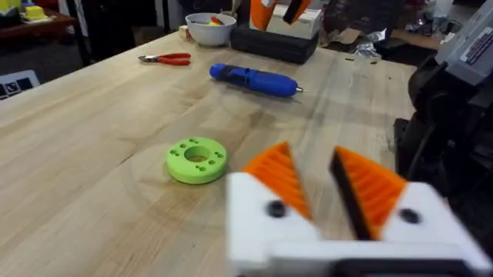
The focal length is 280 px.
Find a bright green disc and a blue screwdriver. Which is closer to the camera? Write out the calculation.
Bright green disc: at (196, 156), depth ≈ 42.9 cm
Blue screwdriver: at (273, 84), depth ≈ 59.7 cm
Compare the depths: 42.9 < 59.7
Answer: bright green disc
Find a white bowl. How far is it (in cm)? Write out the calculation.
Position in the image: (211, 35)
Endpoints: (189, 29), (231, 29)
Apparent span = 231 − 189 = 42 px
Actual span ≈ 12.3 cm
Distance = focal length × actual span ÷ apparent span = 280 × 12.3 ÷ 42 = 82.0 cm
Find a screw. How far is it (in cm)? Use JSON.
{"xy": [276, 210], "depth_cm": 11.0}
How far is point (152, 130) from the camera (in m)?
0.485
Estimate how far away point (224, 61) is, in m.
0.774
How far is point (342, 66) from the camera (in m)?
0.807
